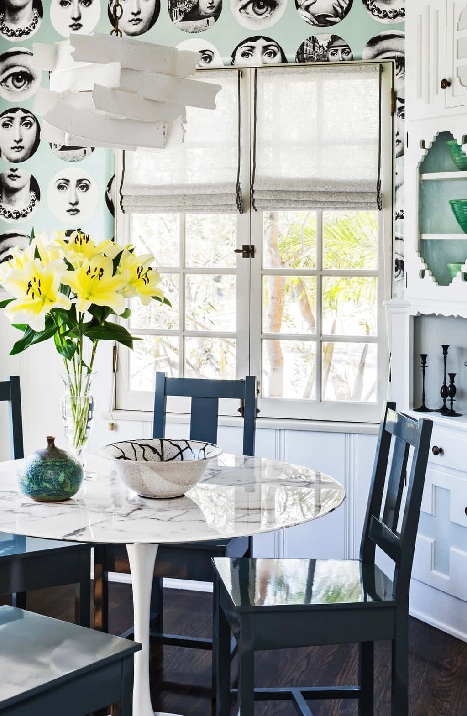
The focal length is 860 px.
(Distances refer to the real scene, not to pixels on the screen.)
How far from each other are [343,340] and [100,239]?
112 cm

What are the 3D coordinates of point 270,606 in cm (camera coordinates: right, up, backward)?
(9, -61, -210)

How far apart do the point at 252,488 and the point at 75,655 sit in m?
0.65

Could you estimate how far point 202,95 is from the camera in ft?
6.48

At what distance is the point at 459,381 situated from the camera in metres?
3.35

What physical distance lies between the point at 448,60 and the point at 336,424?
1426 millimetres

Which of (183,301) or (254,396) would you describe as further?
(183,301)

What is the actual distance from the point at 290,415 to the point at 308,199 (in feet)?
2.90

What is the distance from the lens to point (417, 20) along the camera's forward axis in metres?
3.19

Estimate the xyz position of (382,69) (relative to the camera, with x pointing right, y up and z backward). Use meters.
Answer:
(0.58, 1.13, -3.41)

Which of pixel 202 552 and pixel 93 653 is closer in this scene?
pixel 93 653

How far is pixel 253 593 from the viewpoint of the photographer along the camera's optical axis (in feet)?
7.20

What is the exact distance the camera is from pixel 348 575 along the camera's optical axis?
236 centimetres

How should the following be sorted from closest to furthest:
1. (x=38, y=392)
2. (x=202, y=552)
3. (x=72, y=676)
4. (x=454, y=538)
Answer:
(x=72, y=676) → (x=202, y=552) → (x=454, y=538) → (x=38, y=392)

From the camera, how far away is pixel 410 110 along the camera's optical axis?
3.26 m

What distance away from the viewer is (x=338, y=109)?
345 cm

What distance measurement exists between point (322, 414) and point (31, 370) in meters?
1.30

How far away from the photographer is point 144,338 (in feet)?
12.3

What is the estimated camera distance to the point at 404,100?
336cm

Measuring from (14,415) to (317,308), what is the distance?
132 cm

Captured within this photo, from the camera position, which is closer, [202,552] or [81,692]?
[81,692]

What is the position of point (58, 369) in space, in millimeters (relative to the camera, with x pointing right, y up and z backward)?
(-768, -50, -3756)

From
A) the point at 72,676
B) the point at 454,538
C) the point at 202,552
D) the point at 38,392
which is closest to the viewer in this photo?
the point at 72,676
